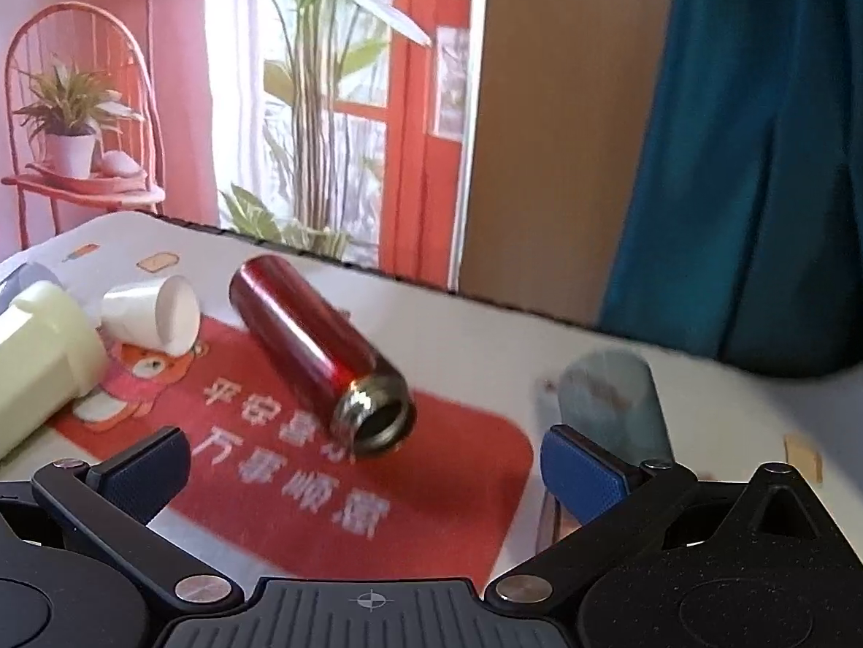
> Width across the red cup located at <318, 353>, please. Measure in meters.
0.061m
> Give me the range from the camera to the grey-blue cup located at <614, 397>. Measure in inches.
12.0in
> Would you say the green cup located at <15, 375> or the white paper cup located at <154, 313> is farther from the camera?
the white paper cup
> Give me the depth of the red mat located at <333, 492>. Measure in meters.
0.313m
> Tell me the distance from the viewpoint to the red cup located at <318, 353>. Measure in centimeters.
34.8cm
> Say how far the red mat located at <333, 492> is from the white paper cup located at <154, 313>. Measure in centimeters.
19.1cm
